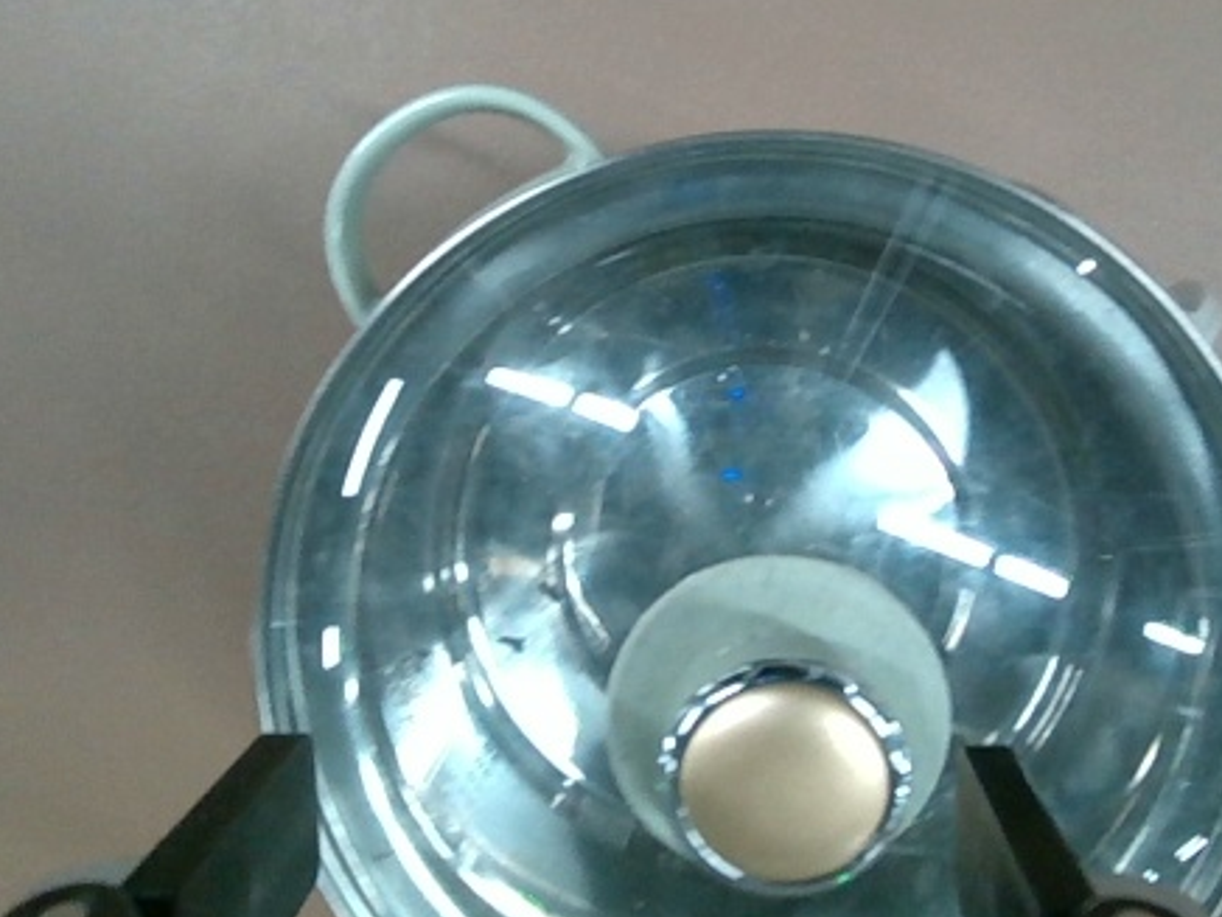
Would you mind estimating how wide the copper knob is?
4 cm

What is the depth value of the copper knob?
19 cm

